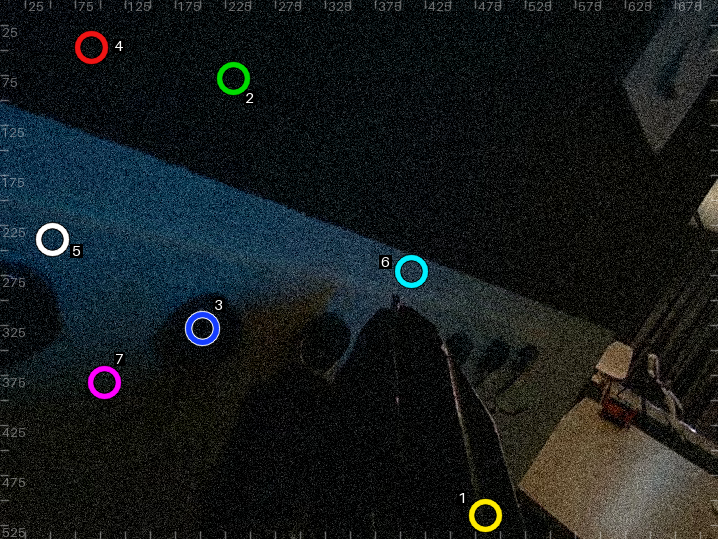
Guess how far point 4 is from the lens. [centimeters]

About 8.0cm.

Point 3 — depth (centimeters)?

About 11.2cm.

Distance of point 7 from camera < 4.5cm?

No.

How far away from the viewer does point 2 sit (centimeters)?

About 9.8cm.

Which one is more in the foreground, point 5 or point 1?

Point 1.

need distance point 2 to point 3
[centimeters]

About 5.9cm.

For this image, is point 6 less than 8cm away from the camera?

No.

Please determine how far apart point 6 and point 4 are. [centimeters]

About 11.5cm.

